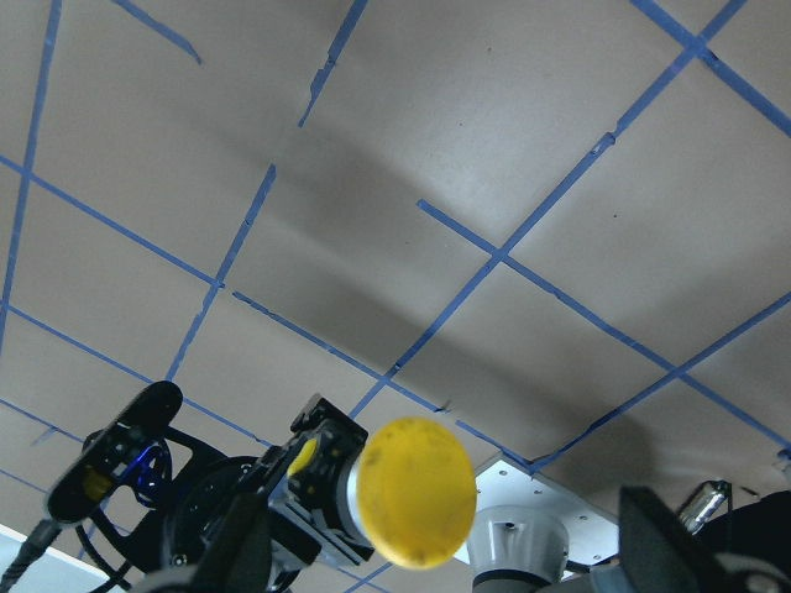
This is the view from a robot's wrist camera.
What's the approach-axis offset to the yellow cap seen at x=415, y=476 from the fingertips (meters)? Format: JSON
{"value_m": 0.016}

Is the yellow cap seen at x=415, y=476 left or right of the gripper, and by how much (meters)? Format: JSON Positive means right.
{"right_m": -0.006}

